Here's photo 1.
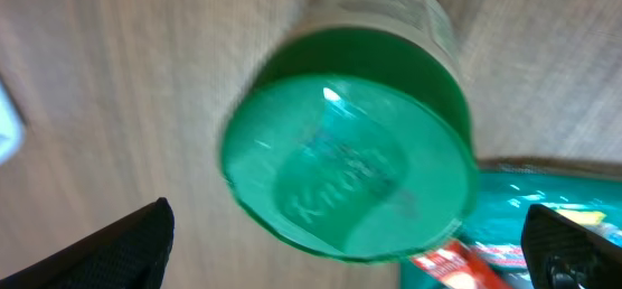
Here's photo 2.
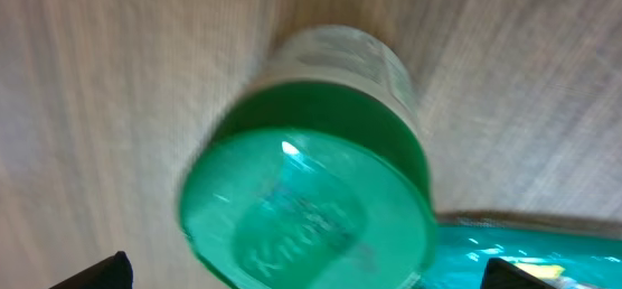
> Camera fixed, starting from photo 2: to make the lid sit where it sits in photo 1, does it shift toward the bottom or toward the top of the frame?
toward the top
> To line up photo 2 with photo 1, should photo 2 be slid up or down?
up
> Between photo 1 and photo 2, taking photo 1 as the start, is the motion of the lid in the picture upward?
no
